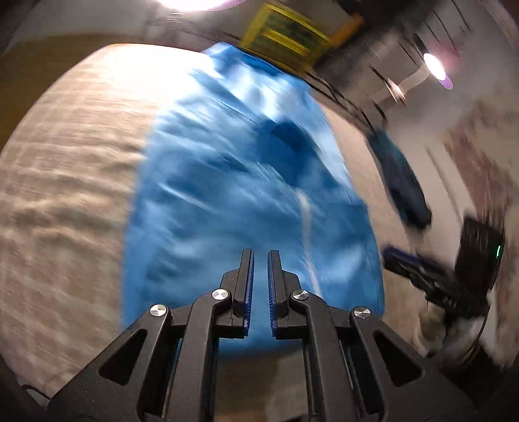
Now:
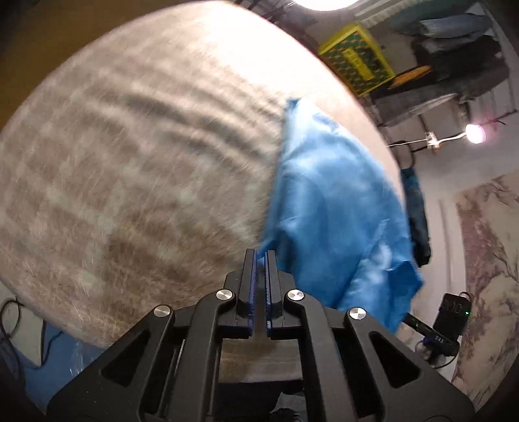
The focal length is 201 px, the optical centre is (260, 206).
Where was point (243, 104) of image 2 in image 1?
[93, 171]
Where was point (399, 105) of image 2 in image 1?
[345, 69]
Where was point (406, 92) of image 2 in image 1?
[348, 52]
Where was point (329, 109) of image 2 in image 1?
hidden
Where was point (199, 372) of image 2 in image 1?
on the gripper
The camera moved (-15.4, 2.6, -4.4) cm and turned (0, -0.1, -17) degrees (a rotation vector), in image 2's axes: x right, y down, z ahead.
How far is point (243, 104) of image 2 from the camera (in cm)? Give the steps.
Same point in image 1: (93, 171)
Lens distortion: too large to triangulate
Depth ≈ 22.1 cm
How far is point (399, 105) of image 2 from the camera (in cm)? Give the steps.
Same point in image 1: (345, 69)
Lens distortion: too large to triangulate
Depth ≈ 74.8 cm
